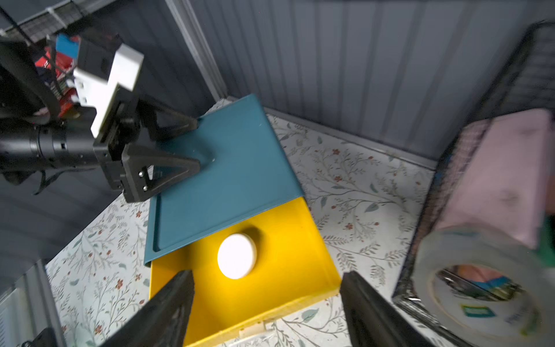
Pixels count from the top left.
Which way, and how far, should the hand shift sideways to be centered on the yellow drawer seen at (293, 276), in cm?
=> 2.7 centimetres right or so.
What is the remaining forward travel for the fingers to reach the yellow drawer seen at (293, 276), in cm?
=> Still 8.9 centimetres.
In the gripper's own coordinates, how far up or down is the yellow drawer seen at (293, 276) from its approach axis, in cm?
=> Shift 11.8 centimetres down.
